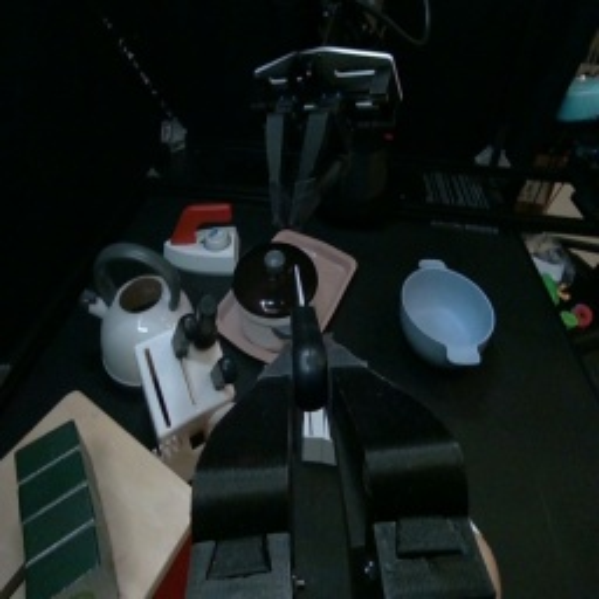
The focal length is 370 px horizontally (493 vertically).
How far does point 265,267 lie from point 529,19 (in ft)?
1.834

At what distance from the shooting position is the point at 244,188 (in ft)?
2.166

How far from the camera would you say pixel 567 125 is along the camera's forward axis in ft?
2.364

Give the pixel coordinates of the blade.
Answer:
[300, 286]

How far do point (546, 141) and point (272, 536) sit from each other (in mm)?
864

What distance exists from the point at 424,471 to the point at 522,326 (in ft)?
1.664

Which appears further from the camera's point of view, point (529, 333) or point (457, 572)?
point (529, 333)

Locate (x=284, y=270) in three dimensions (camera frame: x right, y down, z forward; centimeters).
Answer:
(-1.1, -2.9, 44.8)

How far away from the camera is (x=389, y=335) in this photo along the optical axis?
1.557 ft

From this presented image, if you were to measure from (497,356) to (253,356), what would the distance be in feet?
1.006

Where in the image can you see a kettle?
(139, 317)

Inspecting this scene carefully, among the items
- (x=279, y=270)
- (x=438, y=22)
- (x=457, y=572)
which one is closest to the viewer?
(x=457, y=572)

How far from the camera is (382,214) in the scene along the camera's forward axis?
0.615 meters

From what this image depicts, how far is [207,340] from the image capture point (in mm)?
300

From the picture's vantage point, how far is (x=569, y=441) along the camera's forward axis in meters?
0.390

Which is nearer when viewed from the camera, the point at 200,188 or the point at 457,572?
the point at 457,572

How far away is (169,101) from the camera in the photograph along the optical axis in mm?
752

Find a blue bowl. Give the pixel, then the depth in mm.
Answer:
[445,312], 486 mm

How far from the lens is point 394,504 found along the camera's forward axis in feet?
0.234

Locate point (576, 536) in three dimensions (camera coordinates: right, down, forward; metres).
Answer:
(0.260, 0.162, 0.332)
